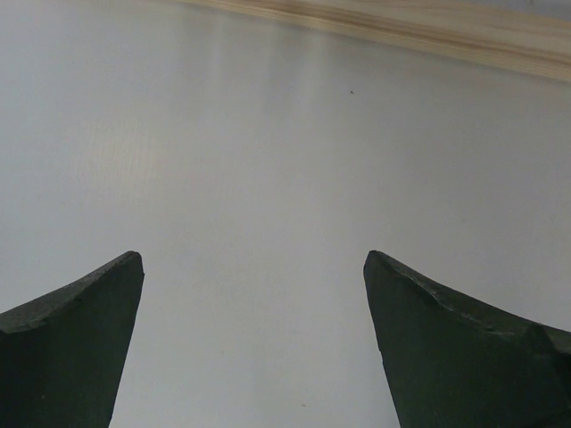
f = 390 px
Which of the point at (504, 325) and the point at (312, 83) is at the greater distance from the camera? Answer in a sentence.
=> From the camera's viewpoint, the farther of the point at (504, 325) and the point at (312, 83) is the point at (312, 83).
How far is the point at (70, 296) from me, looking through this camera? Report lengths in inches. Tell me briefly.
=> The depth of the point at (70, 296) is 3.7 inches.
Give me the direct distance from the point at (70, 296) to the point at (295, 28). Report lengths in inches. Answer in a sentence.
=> The real-world distance between the point at (70, 296) and the point at (295, 28) is approximately 10.6 inches.
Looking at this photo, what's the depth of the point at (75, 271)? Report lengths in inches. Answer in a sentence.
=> Measured from the camera, the point at (75, 271) is 11.4 inches away.
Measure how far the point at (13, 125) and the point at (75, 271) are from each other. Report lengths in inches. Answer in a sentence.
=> The distance from the point at (13, 125) to the point at (75, 271) is 5.6 inches.
